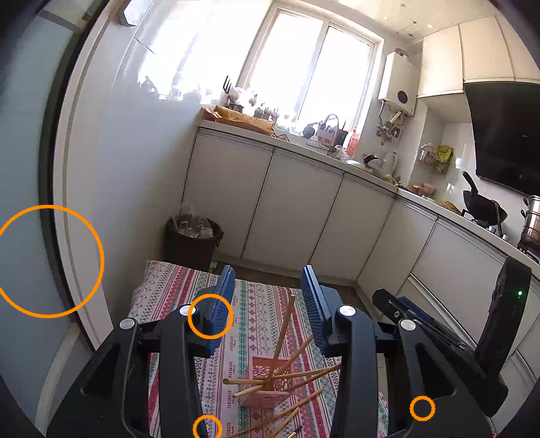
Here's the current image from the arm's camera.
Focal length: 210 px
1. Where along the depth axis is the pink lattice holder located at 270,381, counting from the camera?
26.8cm
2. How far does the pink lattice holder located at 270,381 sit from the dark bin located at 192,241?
67.0cm
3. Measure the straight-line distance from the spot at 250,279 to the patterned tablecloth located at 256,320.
64.9cm
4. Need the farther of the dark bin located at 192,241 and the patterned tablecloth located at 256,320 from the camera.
the dark bin
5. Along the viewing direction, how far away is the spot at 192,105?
72.9cm
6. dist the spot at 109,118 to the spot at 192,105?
52.6cm
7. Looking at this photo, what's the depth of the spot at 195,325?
7.1cm
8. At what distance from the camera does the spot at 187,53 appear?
46.4cm
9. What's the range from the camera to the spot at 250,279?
112.6cm
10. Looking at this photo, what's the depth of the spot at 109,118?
28.0cm
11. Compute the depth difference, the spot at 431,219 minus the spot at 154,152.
25.2cm
